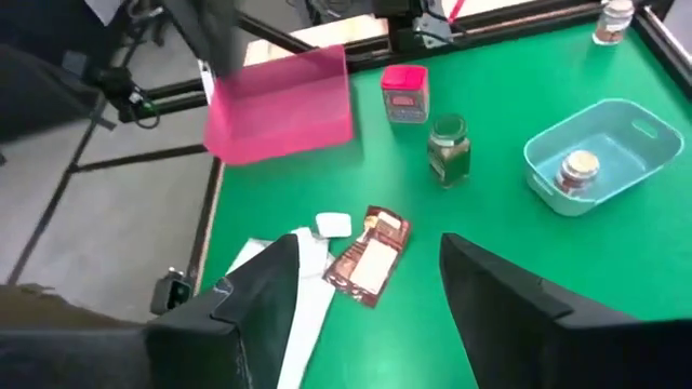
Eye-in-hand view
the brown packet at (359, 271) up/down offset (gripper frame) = 20.2cm down.
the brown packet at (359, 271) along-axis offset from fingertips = 29.7cm.
